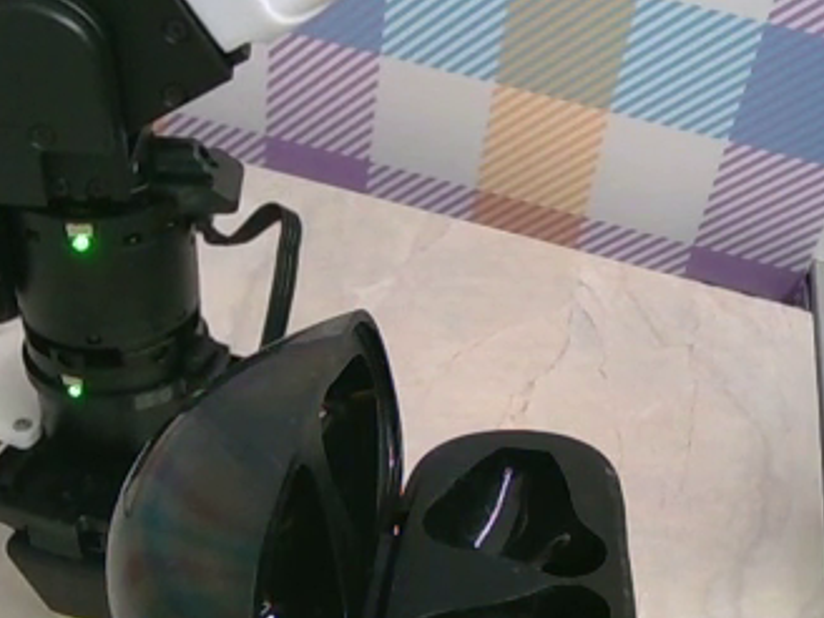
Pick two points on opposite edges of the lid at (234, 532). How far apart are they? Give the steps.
Real size ≈ 2.1 cm
Edges: (118, 507), (376, 564)
Size in pixels = √((376 − 118)² + (564 − 507)²) = 264 px
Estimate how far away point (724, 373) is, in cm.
61.8
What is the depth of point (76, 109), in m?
0.244
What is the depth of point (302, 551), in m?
0.068
